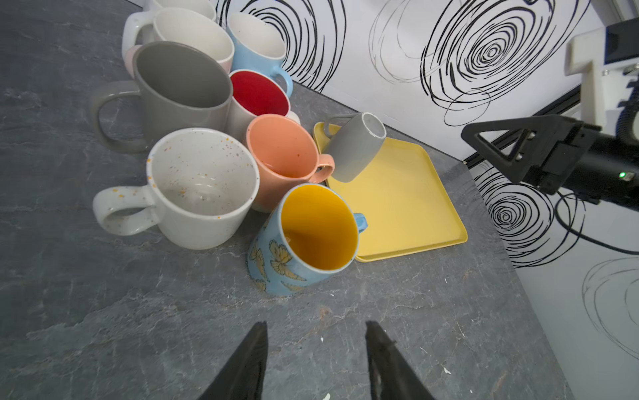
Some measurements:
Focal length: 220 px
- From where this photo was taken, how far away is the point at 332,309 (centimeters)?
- 30 cm
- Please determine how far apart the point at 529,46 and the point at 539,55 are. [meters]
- 0.04 m
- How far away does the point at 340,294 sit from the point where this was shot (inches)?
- 12 in
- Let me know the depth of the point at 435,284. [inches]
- 17 in
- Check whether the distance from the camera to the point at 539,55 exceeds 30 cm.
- yes
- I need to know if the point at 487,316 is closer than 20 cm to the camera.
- no
